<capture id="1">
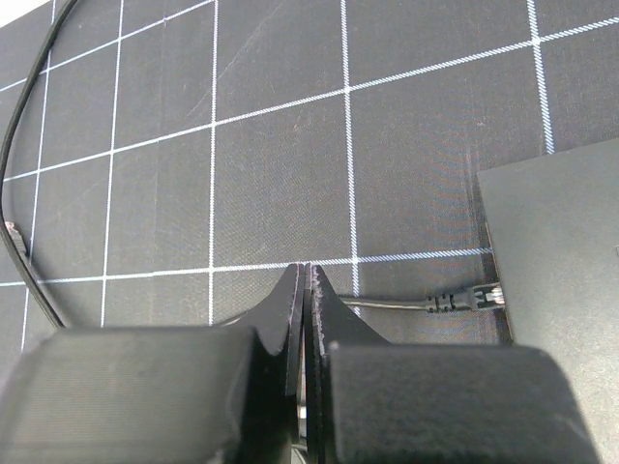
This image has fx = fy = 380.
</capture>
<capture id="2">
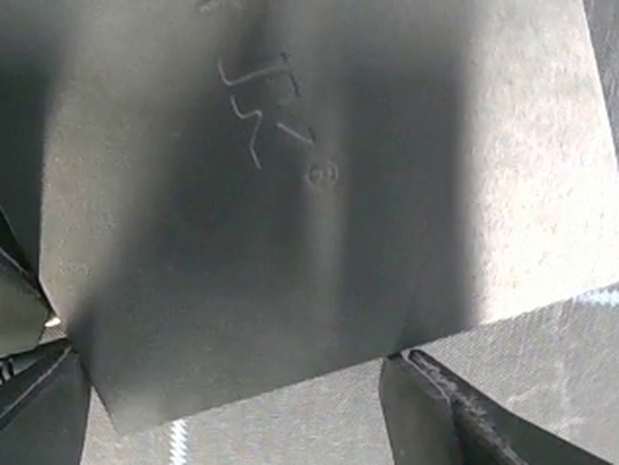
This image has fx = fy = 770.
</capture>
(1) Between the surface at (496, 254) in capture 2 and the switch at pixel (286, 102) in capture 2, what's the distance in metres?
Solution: approx. 0.045 m
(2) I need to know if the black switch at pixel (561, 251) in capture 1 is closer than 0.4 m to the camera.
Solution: yes
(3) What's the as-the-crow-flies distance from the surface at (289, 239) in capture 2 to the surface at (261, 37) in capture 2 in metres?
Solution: approx. 0.033 m
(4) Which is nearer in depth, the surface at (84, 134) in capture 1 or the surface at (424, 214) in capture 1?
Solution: the surface at (424, 214) in capture 1
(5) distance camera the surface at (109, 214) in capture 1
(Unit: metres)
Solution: approx. 0.313 m
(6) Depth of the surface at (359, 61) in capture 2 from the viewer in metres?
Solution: approx. 0.122 m
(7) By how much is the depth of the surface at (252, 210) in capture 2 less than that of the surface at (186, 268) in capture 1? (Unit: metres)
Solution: 0.142 m
